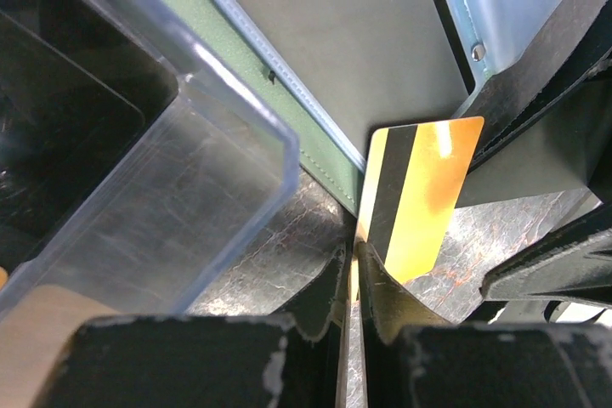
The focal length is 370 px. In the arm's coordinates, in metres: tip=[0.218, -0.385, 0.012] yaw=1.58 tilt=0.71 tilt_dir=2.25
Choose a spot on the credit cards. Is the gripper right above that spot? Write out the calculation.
Credit cards: pixel (423, 191)
Where the gripper would land: (349, 246)
Error right in the image ≈ 0.029 m
Error up in the image ≈ 0.022 m
Image right, in the arm's axes = (cos(yaw), sin(yaw)) = (cos(1.58), sin(1.58)) = (-0.009, 1.000)
Image up, in the arm's axes = (-sin(yaw), cos(yaw)) = (-1.000, -0.009)
Move = error right × image right + error up × image up = 0.029 × (-0.009, 1.000) + 0.022 × (-1.000, -0.009) = (-0.022, 0.029) m
Target = tip + move = (0.218, -0.385) + (-0.022, 0.029) = (0.196, -0.356) m
Distance to move = √((-0.022)² + 0.029²) = 0.036 m
Lined up (within 0.02 m)? 0.036 ≥ 0.02, so no
